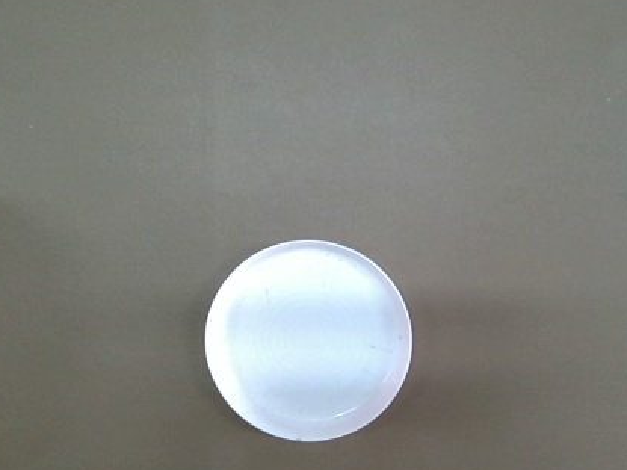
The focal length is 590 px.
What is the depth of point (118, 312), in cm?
53.6
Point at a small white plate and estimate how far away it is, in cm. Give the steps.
Position in the image: (308, 327)
Opposite edges: (206, 340), (411, 340)
Apparent size = 411 − 206 = 205 px
Real size ≈ 18.5 cm
Distance = focal length × real size / apparent size = 590 × 18.5 / 205 = 53.2 cm
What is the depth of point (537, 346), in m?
0.548
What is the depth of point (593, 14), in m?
0.503
